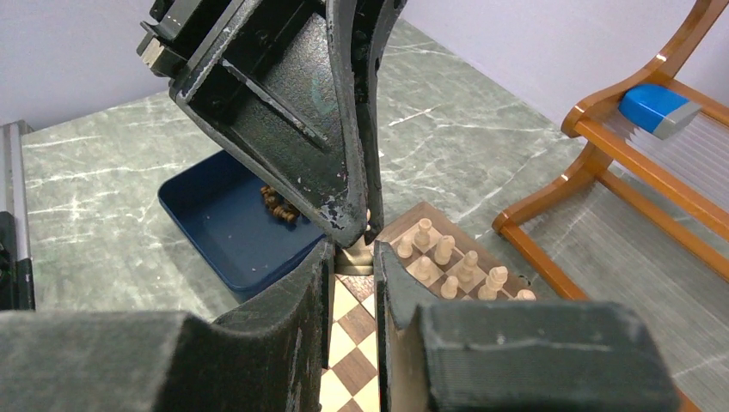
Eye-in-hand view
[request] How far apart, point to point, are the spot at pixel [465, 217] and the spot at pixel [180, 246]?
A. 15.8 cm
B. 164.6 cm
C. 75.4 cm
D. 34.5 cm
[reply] D.
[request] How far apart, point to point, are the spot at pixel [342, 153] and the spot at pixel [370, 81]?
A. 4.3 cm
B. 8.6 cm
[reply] A.
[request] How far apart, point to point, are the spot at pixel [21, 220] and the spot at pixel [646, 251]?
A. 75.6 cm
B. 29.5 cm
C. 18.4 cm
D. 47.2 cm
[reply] A.
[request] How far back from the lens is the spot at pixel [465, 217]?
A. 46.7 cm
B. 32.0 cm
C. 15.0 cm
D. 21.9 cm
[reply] A.
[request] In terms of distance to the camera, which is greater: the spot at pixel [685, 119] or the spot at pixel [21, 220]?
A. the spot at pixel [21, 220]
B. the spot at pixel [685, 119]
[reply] A.
